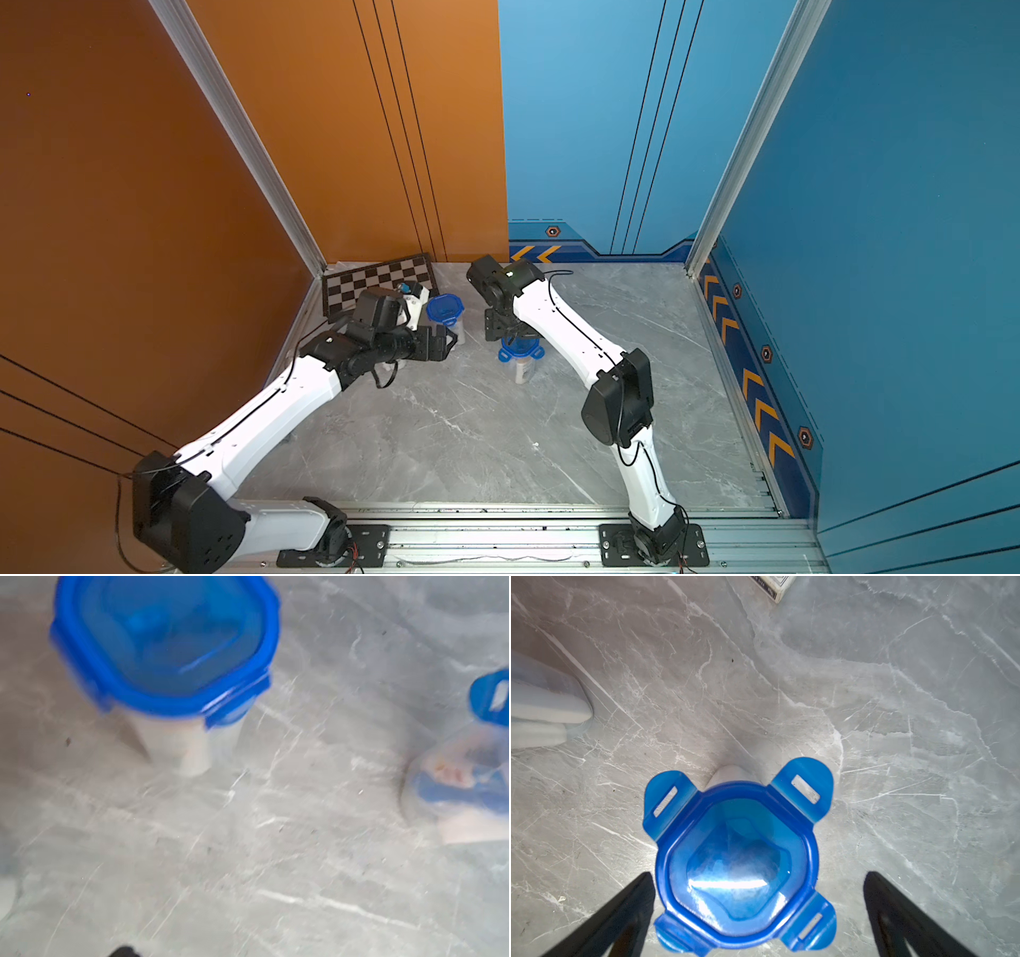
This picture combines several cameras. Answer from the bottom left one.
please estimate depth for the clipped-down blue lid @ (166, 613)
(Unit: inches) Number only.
6.8
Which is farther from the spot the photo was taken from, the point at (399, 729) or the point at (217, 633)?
point at (399, 729)
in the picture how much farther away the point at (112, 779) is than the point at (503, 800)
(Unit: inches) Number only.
3.7
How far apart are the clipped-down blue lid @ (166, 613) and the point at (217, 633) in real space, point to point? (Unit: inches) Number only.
0.8
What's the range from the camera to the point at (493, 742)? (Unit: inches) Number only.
7.8
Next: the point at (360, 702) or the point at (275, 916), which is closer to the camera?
point at (275, 916)
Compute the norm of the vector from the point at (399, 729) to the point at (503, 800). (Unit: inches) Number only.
5.3
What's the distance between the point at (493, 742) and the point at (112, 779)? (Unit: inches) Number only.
9.5
